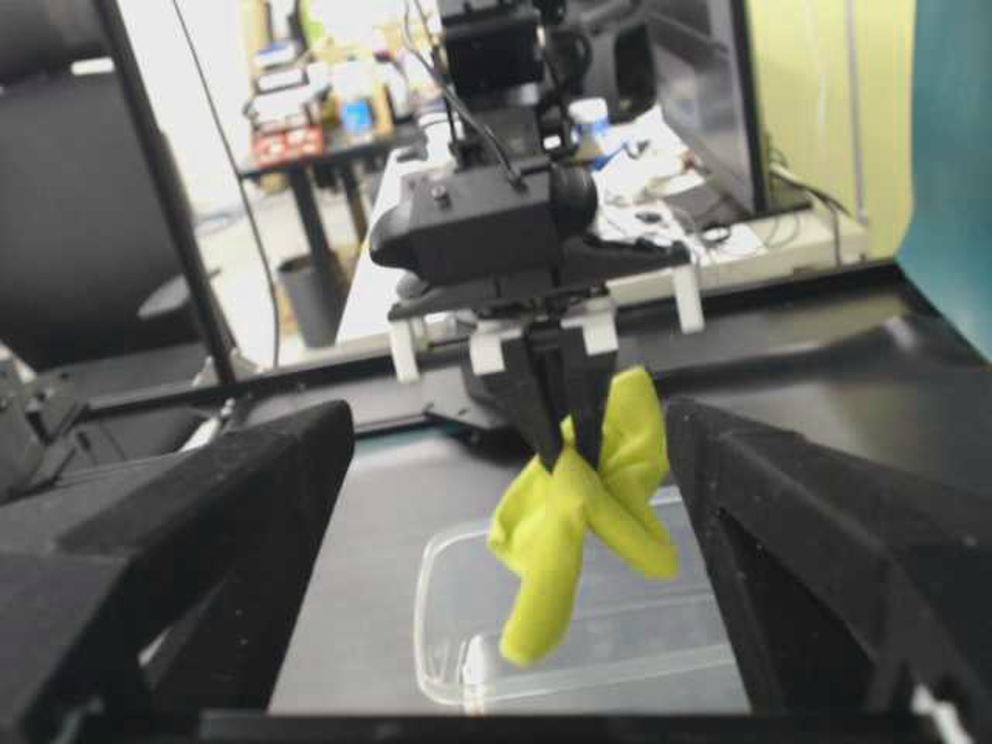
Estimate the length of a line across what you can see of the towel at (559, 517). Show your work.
Physical size ≈ 6.7 cm
Edges: (489, 525), (653, 508)
Size in pixels = sqrt((653 - 489)^2 + (525 - 508)^2) = 165 px
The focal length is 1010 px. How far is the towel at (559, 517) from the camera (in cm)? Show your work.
Depth = focal length * physical size / size in pixels = 1010 * 6.7 / 165 = 41.0 cm
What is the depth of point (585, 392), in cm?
45.4
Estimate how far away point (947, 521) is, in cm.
9.3
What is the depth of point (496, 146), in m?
0.462
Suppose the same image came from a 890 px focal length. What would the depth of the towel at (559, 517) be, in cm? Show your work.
Depth = focal length * physical size / size in pixels = 890 * 6.7 / 165 = 36.1 cm
